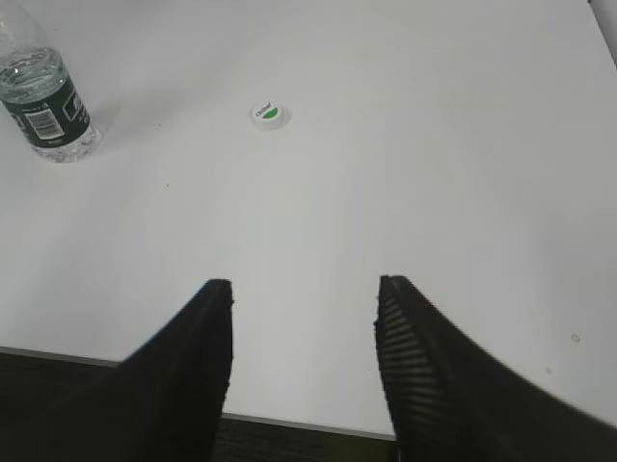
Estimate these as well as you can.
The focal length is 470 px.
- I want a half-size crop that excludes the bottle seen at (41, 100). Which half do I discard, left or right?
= left
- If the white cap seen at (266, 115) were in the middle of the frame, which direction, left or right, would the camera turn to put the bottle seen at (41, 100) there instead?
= left
